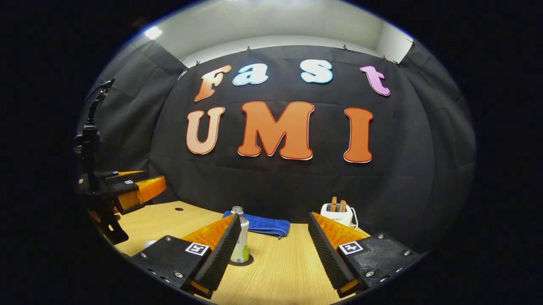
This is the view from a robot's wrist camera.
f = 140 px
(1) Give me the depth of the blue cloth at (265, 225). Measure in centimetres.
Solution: The blue cloth at (265, 225) is at a depth of 51.1 centimetres.
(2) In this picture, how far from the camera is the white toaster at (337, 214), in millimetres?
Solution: The camera is separated from the white toaster at (337, 214) by 373 millimetres.
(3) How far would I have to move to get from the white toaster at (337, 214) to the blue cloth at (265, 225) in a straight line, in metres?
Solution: Measured in 3D, the distance from the white toaster at (337, 214) to the blue cloth at (265, 225) is 0.303 metres.
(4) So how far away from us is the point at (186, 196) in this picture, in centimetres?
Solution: The estimated depth of the point at (186, 196) from the camera is 68.7 centimetres.
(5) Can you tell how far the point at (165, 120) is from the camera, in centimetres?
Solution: The z-distance from the camera to the point at (165, 120) is 82.3 centimetres.
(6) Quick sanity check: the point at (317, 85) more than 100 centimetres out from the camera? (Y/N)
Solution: N.
